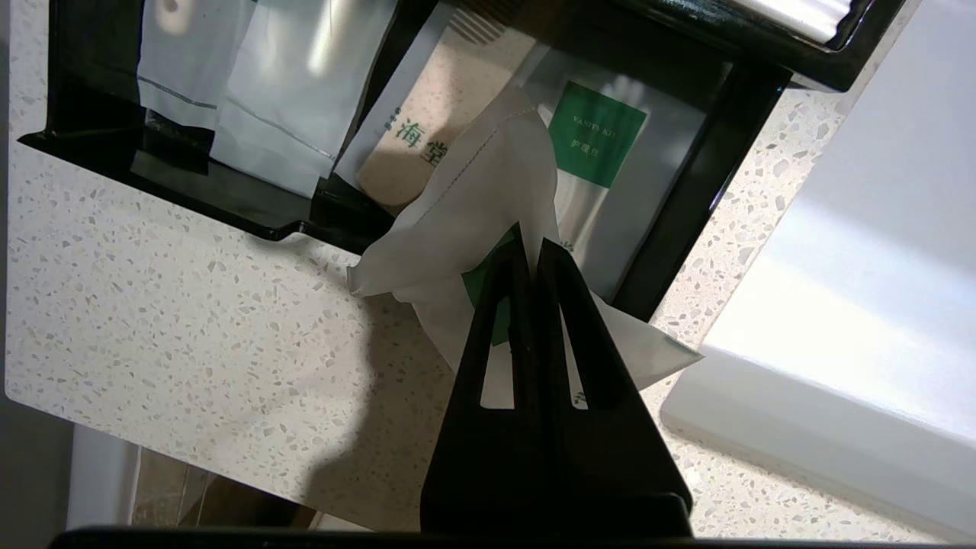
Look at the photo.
How wide is the green square label @ x=595, y=126, for grasping purposes? Use centimeters.

~2.9 cm

Looking at this photo, what's the depth of the green square label @ x=595, y=126? Use centimeters.

~17.2 cm

